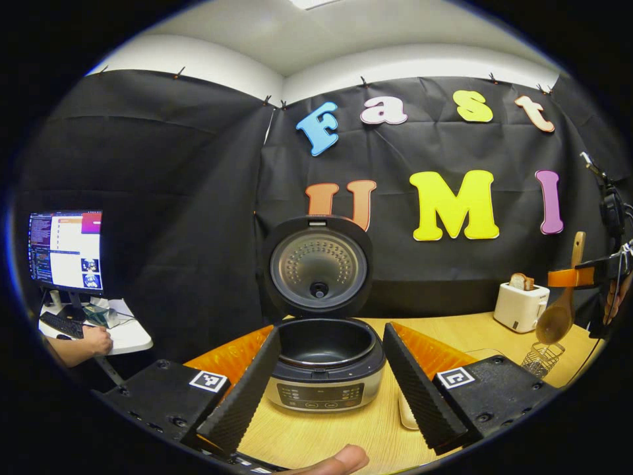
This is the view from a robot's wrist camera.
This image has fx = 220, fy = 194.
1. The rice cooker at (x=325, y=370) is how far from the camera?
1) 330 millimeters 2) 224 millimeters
2)
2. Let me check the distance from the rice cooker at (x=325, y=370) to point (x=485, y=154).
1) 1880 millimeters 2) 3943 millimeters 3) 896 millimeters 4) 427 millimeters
3)
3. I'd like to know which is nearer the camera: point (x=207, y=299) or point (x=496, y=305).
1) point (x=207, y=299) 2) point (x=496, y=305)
2)
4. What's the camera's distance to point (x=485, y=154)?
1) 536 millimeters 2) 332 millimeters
1)
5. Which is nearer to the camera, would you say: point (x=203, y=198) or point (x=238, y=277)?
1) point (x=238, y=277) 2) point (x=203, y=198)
2)
